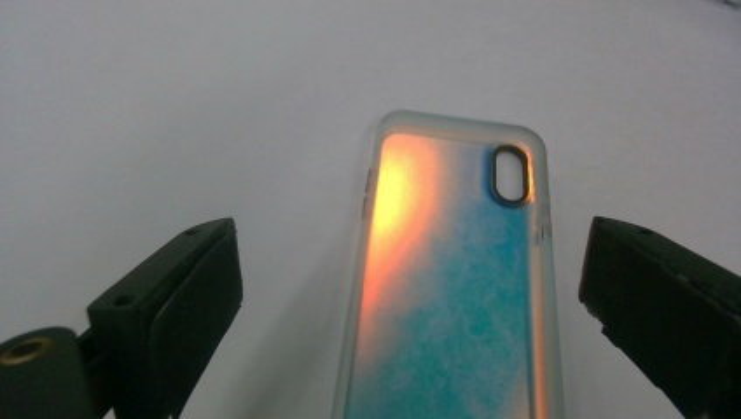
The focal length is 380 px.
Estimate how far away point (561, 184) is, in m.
0.171
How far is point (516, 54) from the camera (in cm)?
20.6
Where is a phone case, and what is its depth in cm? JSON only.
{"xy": [451, 350], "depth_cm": 13.7}
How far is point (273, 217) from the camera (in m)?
0.155
